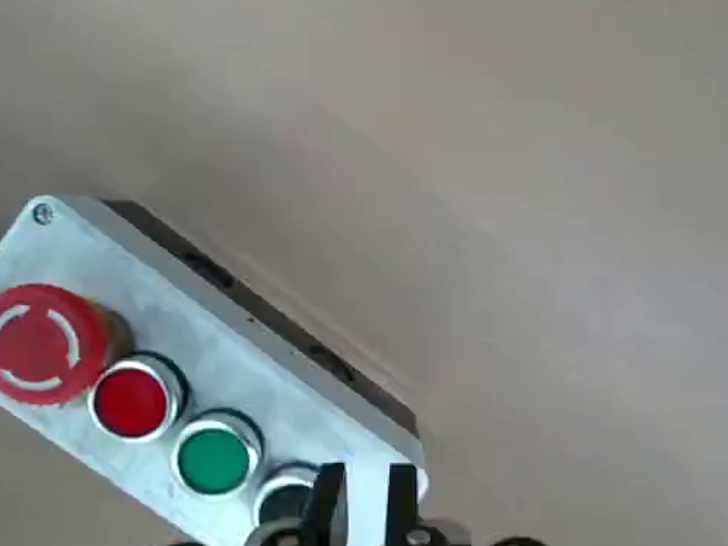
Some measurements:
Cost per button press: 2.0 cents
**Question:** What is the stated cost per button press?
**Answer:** 2.0 cents

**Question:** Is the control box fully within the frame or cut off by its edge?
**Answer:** The control box is partly cut off by the edge of the frame.

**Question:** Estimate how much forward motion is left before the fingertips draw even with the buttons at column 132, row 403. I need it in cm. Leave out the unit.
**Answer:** 3.0

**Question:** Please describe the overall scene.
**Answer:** A light grey control box with a row of round push buttons, including a large red one marked with white curved arrows, rests at an angle on a plain beige-brown surface. Dark gripper fingers are visible at the bottom of the image, close to one end of the box. The rest of the surface is largely empty.

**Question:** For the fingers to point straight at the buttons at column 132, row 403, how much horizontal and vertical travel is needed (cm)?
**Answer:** left by 8.0; up by 1.4

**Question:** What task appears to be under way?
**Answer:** The gripper appears to be approaching the control box, possibly to press one of its buttons.

